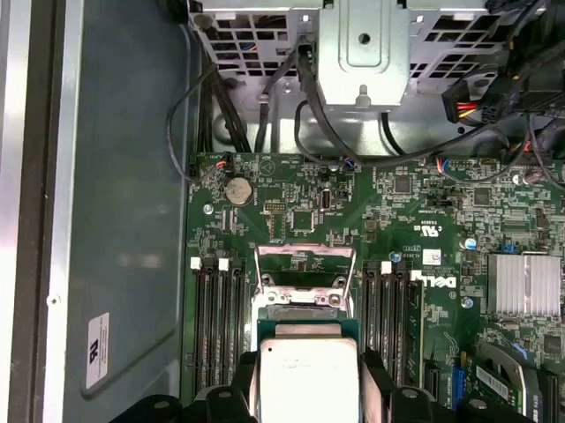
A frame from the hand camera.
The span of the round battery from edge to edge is 1 inch.
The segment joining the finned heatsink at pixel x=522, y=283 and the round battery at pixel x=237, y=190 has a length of 8 inches.
